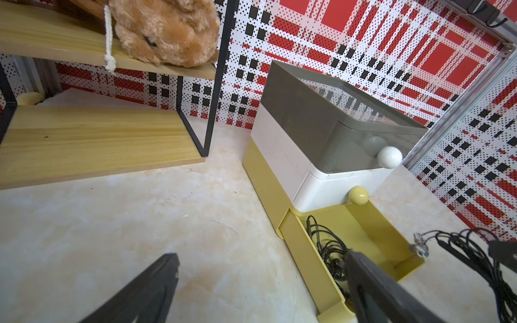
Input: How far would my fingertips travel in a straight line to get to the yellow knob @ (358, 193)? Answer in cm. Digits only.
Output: 23.7
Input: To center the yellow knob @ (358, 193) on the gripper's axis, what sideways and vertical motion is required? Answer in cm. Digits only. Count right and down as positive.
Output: [14.9, 8.1]
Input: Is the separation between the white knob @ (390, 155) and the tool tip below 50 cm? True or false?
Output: true
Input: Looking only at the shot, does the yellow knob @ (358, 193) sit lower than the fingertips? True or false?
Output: false
